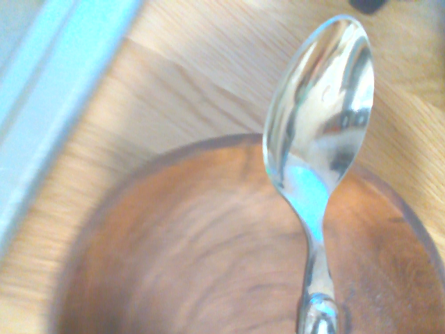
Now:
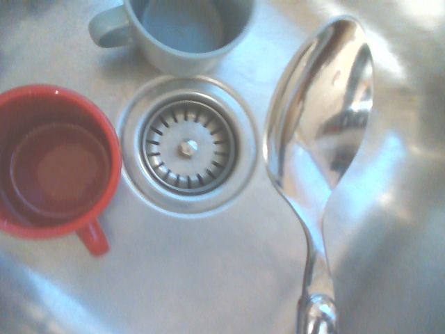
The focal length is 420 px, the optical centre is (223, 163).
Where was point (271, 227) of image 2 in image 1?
out of view
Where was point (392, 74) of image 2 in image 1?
out of view
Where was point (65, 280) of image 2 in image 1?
out of view
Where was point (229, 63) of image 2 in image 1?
out of view
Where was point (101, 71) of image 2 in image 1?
out of view
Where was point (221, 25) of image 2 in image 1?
out of view
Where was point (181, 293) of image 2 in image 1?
out of view
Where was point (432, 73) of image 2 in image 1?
out of view
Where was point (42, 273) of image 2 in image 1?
out of view
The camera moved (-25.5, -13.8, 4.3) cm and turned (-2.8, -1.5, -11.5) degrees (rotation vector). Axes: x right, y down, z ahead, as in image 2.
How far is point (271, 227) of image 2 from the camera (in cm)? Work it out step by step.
In image 1: out of view, so can't triangulate
Depth ≈ 35.6 cm
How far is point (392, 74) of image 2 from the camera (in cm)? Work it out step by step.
In image 1: out of view, so can't triangulate
Depth ≈ 37.3 cm
